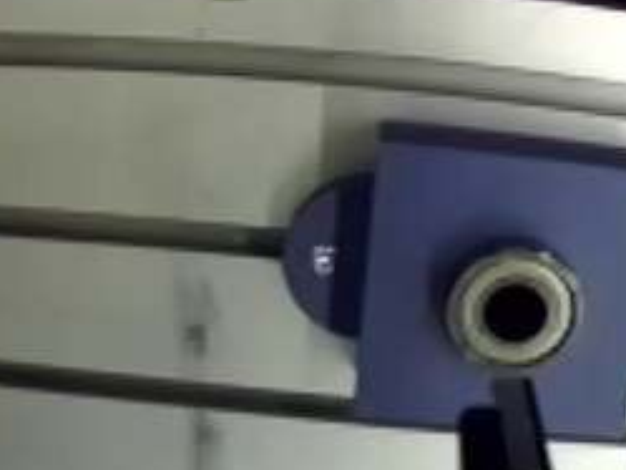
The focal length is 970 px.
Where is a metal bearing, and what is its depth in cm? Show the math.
Position in the image: (516, 302)
Endpoints: (446, 309), (579, 309)
Apparent size = 579 - 446 = 133 px
Real size ≈ 3.3 cm
Distance from the camera = focal length * real size / apparent size = 970 * 3.3 / 133 = 24.1 cm
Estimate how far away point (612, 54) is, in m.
0.243
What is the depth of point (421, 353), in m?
0.251
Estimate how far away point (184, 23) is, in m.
0.238
